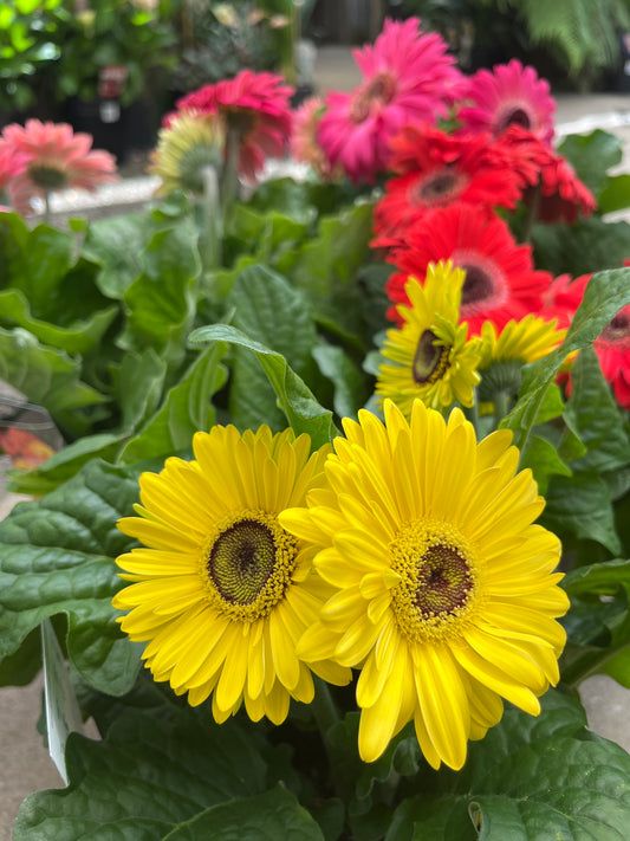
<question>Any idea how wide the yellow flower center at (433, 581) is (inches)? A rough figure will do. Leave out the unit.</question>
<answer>1</answer>
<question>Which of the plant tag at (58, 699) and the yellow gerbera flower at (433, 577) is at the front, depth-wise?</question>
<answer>yellow gerbera flower</answer>
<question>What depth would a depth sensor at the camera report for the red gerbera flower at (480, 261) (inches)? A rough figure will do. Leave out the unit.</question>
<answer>22</answer>
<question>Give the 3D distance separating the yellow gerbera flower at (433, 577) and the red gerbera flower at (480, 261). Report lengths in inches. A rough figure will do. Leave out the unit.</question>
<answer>9</answer>
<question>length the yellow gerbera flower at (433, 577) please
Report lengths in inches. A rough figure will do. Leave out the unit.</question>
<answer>4</answer>
